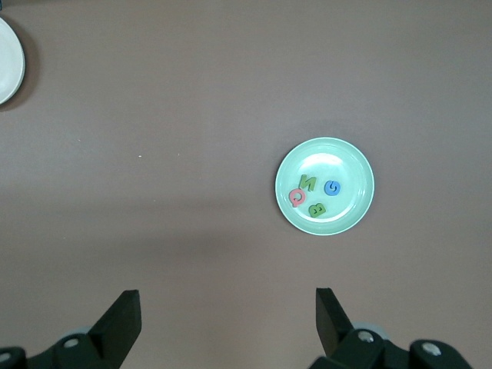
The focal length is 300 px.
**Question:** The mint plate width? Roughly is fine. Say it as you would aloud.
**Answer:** twenty centimetres

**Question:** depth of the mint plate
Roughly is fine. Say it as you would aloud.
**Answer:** sixty-two centimetres

